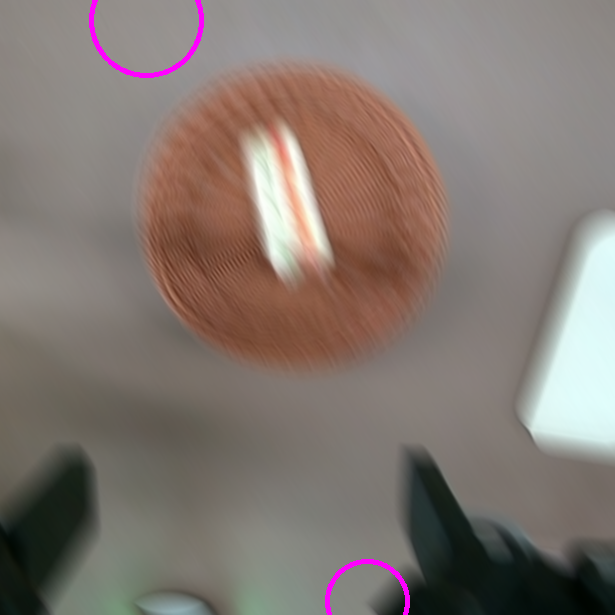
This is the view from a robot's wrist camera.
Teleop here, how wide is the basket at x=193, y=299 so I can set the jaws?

approx. 291 mm

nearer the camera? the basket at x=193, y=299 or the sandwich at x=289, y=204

the sandwich

